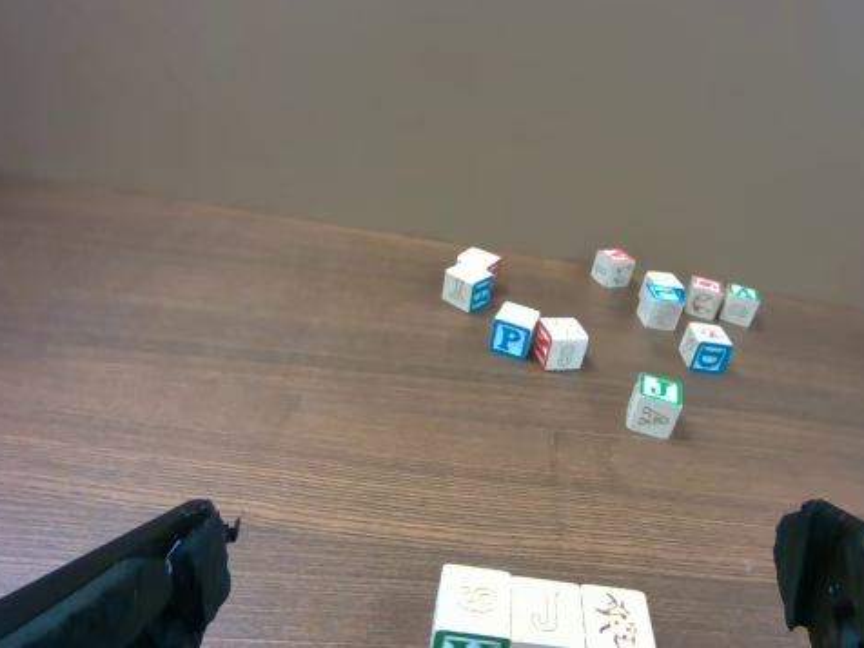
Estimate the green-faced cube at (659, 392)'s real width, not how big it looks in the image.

About 34 mm

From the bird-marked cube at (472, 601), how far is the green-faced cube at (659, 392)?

About 207 mm

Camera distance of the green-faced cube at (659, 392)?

About 397 mm

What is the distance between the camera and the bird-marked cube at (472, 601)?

About 239 mm

